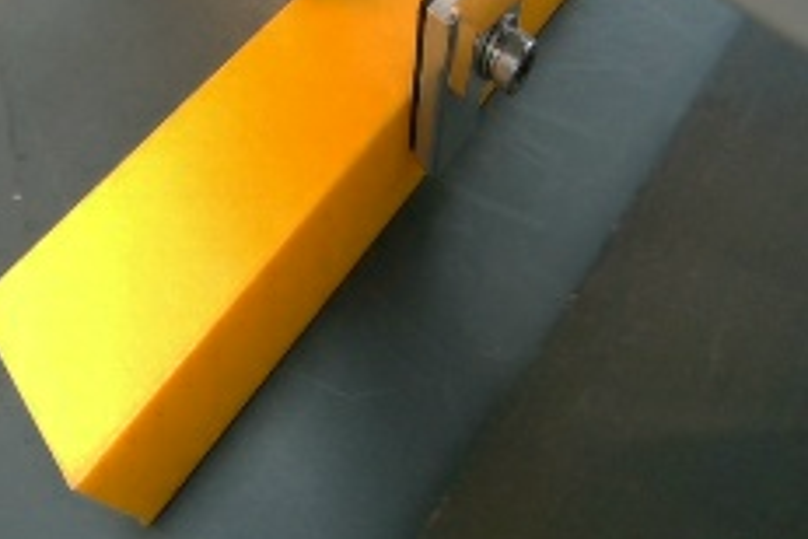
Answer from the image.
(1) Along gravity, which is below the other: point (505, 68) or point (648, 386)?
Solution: point (648, 386)
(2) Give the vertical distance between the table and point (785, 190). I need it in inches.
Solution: 1.4
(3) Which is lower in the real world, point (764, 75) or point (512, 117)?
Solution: point (512, 117)
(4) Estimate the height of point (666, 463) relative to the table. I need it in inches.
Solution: 1.4
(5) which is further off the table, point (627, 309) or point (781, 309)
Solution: point (781, 309)
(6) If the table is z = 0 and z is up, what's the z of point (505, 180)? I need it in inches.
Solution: 0.0
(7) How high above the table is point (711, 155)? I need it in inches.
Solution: 0.8
